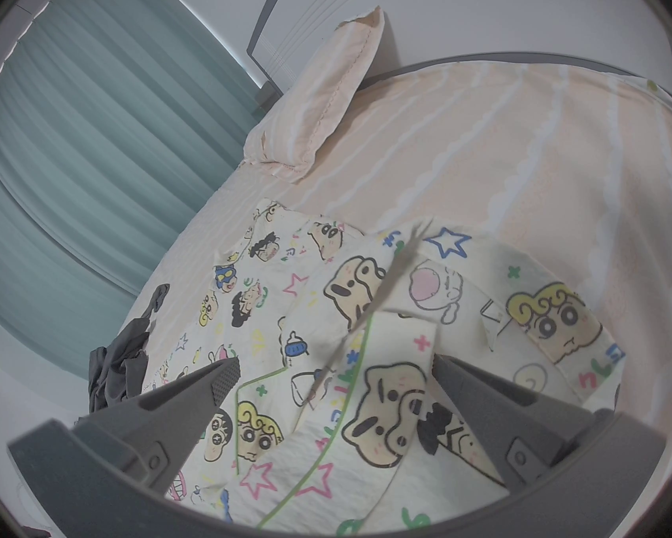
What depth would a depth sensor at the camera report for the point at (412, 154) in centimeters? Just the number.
20.4
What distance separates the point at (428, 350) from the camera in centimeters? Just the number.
9.7
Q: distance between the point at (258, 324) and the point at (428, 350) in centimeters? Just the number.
14.1
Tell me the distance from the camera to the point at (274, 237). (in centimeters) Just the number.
23.9
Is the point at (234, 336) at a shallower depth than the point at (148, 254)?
Yes.
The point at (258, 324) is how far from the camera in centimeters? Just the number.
17.6
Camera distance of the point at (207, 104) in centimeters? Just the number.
94.8
